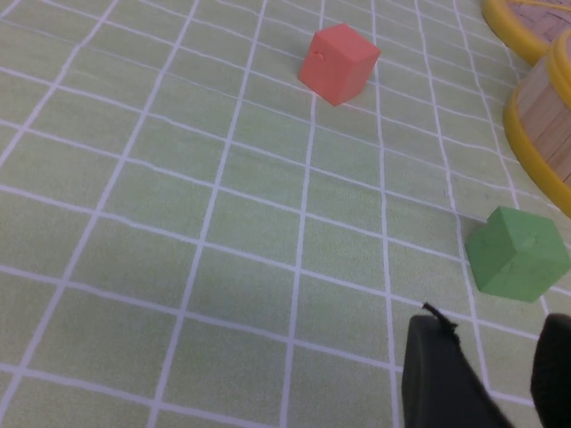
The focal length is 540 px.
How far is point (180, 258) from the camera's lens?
9.48 inches

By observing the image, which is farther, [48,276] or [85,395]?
[48,276]

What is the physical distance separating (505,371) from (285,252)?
12.0 cm

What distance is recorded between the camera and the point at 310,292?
0.25 metres

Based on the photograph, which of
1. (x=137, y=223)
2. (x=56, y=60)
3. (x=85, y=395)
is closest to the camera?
(x=85, y=395)

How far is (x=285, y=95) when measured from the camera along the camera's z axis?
0.35m

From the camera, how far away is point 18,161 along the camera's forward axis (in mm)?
246

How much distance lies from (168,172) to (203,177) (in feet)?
0.06

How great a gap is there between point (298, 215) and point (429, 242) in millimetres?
79

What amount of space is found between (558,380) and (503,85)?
426 millimetres

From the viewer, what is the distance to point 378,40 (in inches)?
18.00

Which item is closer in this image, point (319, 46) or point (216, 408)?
point (216, 408)

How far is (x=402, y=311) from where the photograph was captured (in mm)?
263

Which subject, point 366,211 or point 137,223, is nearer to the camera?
point 137,223

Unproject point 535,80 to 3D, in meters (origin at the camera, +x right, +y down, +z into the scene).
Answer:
(0.190, -0.102, 0.413)

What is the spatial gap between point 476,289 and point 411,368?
0.651 feet

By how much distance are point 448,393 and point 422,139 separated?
0.31m

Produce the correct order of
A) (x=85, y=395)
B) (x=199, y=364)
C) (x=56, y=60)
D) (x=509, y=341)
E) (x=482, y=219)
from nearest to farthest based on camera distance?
1. (x=85, y=395)
2. (x=199, y=364)
3. (x=509, y=341)
4. (x=56, y=60)
5. (x=482, y=219)

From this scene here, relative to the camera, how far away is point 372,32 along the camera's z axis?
0.46m

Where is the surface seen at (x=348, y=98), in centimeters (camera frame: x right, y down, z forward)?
(4.4, -8.0, 37.4)

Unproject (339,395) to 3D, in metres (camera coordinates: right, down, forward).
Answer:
(0.022, 0.075, 0.222)

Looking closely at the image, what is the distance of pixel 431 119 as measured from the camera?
398 millimetres

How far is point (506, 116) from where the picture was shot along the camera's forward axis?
1.407 ft
